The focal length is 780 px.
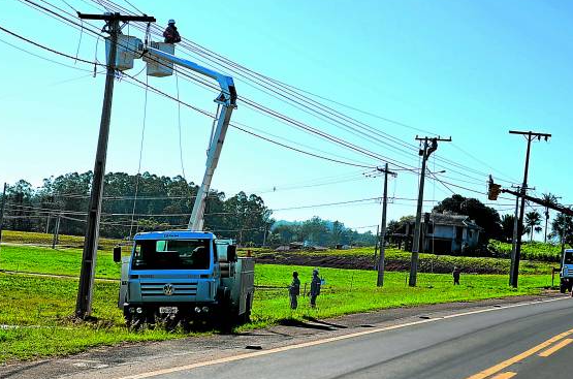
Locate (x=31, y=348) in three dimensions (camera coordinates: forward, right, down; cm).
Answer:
(1262, -414, 258)

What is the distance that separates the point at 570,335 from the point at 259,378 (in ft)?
37.5

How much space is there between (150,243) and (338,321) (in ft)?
18.1

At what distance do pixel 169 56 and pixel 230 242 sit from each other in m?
7.97

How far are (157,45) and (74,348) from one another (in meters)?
15.1

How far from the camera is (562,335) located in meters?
19.1

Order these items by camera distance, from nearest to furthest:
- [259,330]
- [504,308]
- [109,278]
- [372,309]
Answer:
[259,330] < [372,309] < [504,308] < [109,278]

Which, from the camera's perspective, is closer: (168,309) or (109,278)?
(168,309)

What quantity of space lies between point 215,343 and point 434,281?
197ft

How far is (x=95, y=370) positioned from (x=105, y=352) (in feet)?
6.78

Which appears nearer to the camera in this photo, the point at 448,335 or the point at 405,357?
the point at 405,357

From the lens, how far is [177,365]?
1156cm

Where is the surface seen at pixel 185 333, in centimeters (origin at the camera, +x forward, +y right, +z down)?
(1741, -226, 320)

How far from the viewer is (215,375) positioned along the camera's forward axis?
10.6 meters

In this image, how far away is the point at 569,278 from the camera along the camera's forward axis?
179 ft

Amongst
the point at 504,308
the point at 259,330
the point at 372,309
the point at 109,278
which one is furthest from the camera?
the point at 109,278

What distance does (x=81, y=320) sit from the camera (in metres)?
20.3

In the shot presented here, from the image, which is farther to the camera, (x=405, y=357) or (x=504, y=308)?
(x=504, y=308)

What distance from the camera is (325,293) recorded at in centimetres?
4407

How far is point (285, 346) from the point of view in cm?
1463

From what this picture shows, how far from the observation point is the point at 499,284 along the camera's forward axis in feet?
232

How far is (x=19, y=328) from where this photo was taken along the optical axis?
15.7 meters

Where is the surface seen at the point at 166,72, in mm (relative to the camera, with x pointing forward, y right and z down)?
(26286, -4093, -3985)
